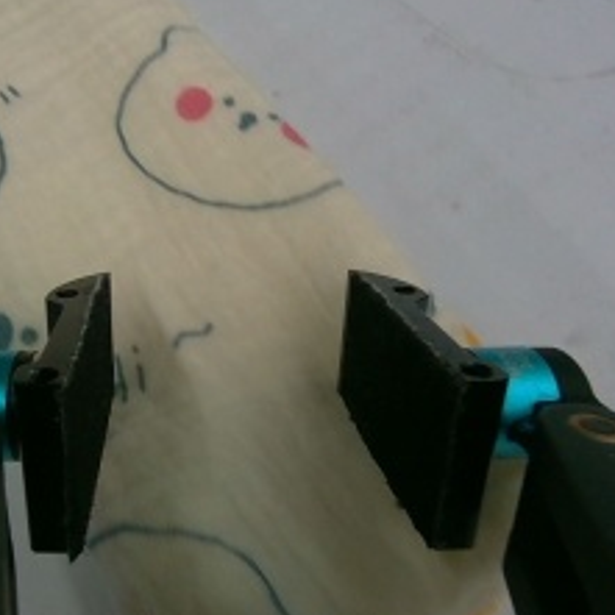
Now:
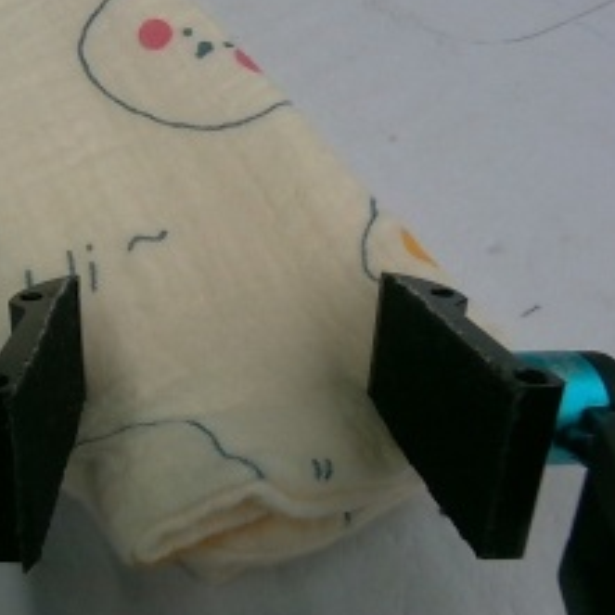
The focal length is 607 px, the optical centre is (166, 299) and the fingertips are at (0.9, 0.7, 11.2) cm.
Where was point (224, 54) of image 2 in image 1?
[269, 127]
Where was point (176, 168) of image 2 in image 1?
[219, 253]
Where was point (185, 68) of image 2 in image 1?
[226, 141]
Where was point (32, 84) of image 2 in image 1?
[72, 169]
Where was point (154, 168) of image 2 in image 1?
[195, 253]
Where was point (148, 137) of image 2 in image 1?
[190, 219]
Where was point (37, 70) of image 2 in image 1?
[77, 153]
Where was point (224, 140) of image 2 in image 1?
[268, 221]
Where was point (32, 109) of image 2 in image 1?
[73, 197]
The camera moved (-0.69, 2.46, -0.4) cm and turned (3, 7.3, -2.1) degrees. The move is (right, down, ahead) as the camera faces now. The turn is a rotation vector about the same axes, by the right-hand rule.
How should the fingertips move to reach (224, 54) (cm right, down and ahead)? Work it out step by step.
In image 1: (269, 127)
Lens distortion: small
Corrected for the turn = (269, 127) rotated by (-3, -7.3, 2.1) degrees = (195, 165)
Parallax in y = 165 - 54 = 111 px
Pixels from centre = 165 - 299 = -134 px
Depth = (focal length * move down - pixels from centre * move ahead) / parallax = (607 * 2.46 - (-134) * (-0.4)) / 111 = (1493.22 - 53.6) / 111 = 1439.62 / 111 = 13.0 cm
Right of the camera = (x - centre x) * depth / focal length = (224 - 166) * 13.0 / 607 = 1.2 cm
Down from the camera = (y - centre y) * depth / focal length = (54 - 299) * 13.0 / 607 = -5.2 cm
Offset = (right, down, depth) - fingertips = (1.2, -5.2, 13.0) - (0.9, 0.7, 11.2) = (0.3, -5.9, 1.8) cm
Would the fingertips close on that exact spot? no
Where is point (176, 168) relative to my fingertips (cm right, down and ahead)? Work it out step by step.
In image 1: (219, 253)
Lens distortion: small
Corrected for the turn = (219, 253) rotated by (-3, -7.3, 2.1) degrees = (143, 286)
Parallax in y = 286 - 168 = 118 px
Pixels from centre = 286 - 299 = -13 px
Depth = (focal length * move down - pixels from centre * move ahead) / parallax = (607 * 2.46 - (-13) * (-0.4)) / 118 = (1493.22 - 5.2) / 118 = 1488.02 / 118 = 12.6 cm
Right of the camera = (x - centre x) * depth / focal length = (176 - 166) * 12.6 / 607 = 0.2 cm
Down from the camera = (y - centre y) * depth / focal length = (168 - 299) * 12.6 / 607 = -2.7 cm
Offset = (right, down, depth) - fingertips = (0.2, -2.7, 12.6) - (0.9, 0.7, 11.2) = (-0.7, -3.4, 1.4) cm
Would the fingertips close on that exact spot? no
